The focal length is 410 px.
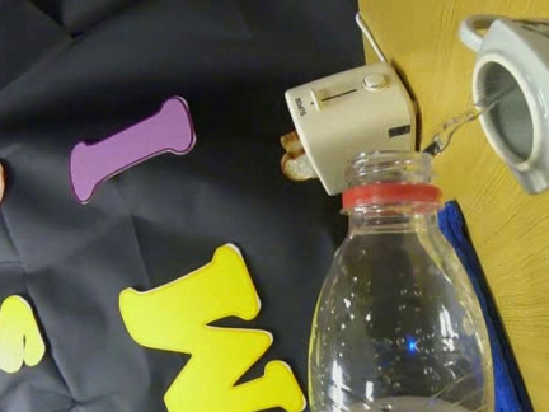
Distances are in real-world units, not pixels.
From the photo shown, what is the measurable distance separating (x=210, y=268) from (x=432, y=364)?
648 millimetres

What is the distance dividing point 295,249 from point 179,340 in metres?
0.289

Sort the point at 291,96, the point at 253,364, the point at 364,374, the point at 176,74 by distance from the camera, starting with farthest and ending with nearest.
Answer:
the point at 176,74, the point at 253,364, the point at 291,96, the point at 364,374

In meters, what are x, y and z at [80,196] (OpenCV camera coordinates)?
(-0.443, -0.056, 0.855)

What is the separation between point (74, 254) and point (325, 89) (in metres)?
0.653

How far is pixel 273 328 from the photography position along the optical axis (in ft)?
2.148

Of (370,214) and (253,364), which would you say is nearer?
(370,214)

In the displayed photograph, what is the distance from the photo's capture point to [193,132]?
2.610 ft

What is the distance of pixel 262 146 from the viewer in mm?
743

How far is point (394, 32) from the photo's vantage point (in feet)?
1.594

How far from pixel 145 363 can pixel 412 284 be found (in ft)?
2.539

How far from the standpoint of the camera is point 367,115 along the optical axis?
47.0cm

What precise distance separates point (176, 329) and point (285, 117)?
0.477 meters

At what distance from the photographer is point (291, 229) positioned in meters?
0.680

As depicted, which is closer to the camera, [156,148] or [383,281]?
[383,281]

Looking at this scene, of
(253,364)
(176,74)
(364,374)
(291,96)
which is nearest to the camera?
(364,374)

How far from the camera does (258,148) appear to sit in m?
0.744

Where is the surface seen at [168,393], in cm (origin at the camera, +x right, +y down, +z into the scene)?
(-23.2, 38.5, 70.4)

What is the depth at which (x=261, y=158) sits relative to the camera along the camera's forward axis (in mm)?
735

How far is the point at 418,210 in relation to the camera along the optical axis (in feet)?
0.342

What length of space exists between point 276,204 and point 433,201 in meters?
0.596

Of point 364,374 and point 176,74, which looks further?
point 176,74

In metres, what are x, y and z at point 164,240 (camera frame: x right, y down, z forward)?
(-0.209, 0.062, 0.754)
